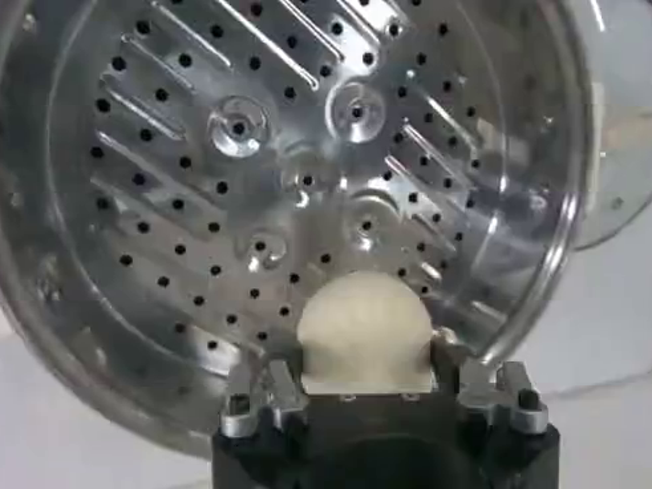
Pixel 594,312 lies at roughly 575 mm from the camera.
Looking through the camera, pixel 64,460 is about 444 mm away.
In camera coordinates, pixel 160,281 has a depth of 271 mm.
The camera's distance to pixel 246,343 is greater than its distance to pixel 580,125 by 66 mm.
